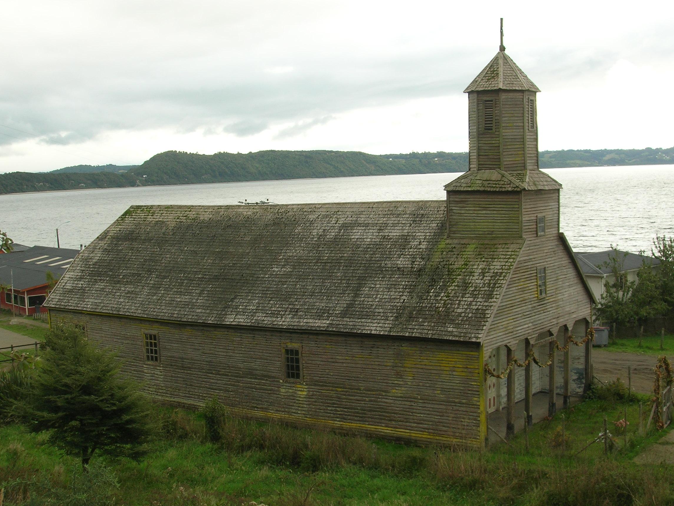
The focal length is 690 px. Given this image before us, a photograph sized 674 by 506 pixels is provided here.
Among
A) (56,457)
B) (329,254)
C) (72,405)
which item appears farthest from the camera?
(329,254)

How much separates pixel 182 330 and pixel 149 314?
155 cm

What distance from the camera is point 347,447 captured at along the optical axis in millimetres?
19516

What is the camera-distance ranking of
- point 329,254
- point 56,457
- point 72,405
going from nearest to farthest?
point 72,405 → point 56,457 → point 329,254

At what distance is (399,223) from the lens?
2473 cm

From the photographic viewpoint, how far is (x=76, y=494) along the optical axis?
1315 cm

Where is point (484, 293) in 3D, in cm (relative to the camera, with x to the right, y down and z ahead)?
(445, 120, 2080)

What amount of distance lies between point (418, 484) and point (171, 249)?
50.3 feet

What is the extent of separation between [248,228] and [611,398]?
15.1 metres

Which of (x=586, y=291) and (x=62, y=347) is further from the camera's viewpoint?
(x=586, y=291)

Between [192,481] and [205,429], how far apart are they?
3.93 meters

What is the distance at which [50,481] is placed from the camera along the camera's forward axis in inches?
612

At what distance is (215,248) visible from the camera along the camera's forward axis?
90.3 feet

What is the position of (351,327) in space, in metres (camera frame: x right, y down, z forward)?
(0.46, 2.32, 21.72)

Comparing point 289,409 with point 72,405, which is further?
point 289,409

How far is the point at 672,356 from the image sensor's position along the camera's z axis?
105 ft

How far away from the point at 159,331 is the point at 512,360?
12920 millimetres

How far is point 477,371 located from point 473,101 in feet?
29.7

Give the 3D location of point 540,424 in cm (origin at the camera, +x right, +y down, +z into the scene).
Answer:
(667, 562, 2267)

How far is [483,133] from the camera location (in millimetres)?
22999

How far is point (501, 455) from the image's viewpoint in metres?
19.2

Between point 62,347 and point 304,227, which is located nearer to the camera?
point 62,347

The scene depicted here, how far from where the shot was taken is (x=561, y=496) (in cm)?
1547
